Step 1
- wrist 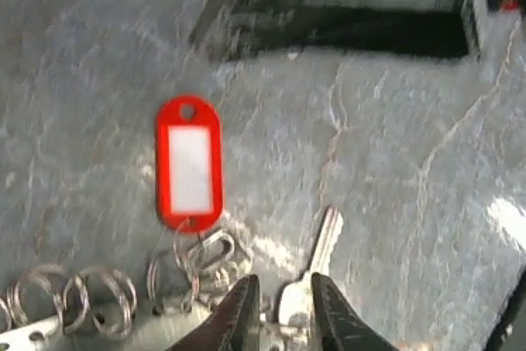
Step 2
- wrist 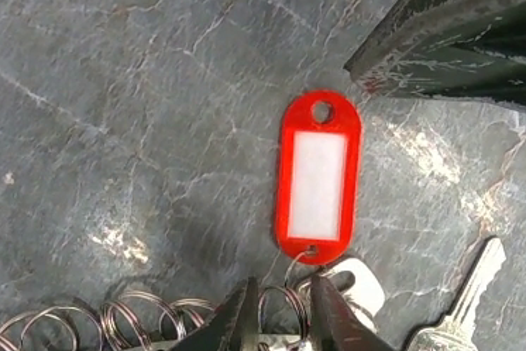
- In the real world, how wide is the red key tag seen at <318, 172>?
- Approximately 0.9 inches
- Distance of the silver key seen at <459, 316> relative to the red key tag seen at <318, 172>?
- Approximately 2.6 inches
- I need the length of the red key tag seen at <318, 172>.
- Approximately 1.9 inches
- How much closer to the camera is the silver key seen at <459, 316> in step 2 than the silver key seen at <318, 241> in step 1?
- 1.7 inches
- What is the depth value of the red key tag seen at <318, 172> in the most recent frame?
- Approximately 6.1 inches
